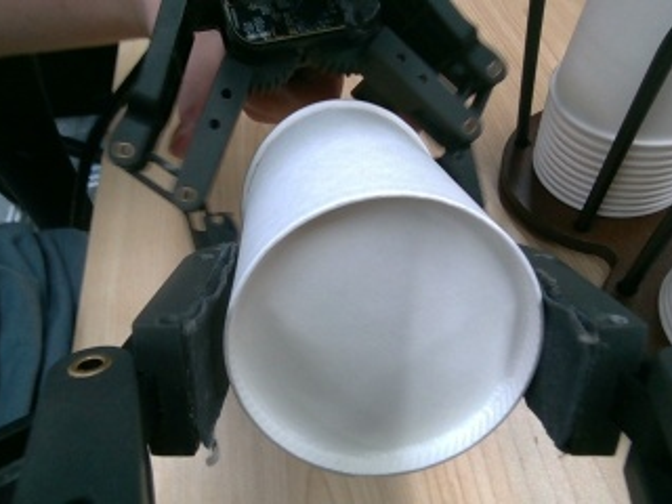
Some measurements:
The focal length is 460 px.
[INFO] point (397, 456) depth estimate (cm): 8.5
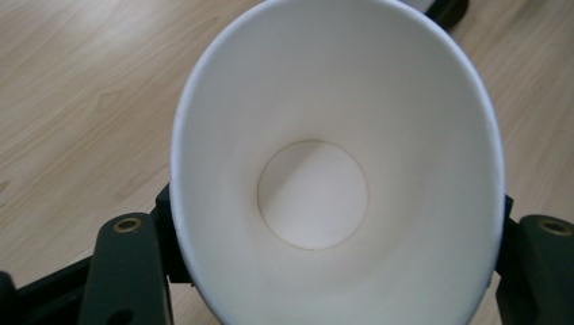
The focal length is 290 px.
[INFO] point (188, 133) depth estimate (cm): 7.1
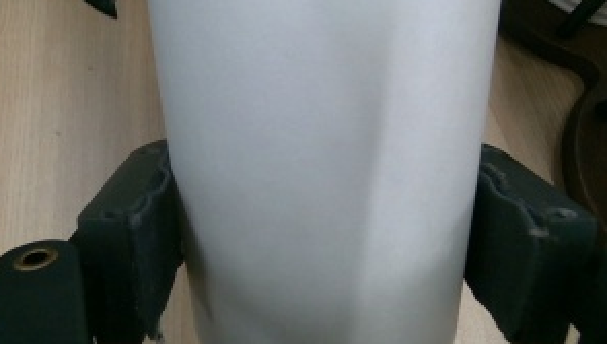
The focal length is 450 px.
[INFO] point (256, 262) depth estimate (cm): 7.1
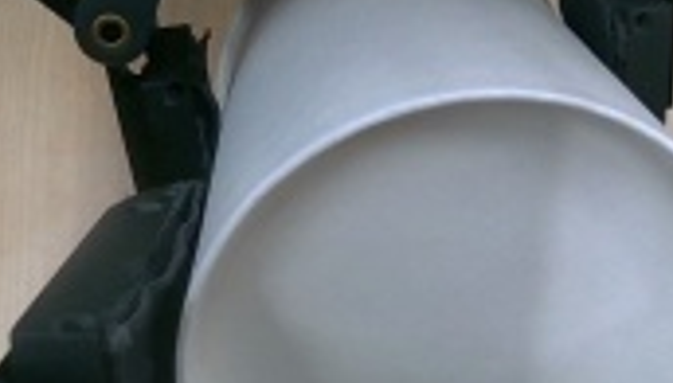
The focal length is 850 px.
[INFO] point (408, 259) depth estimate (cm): 7.5
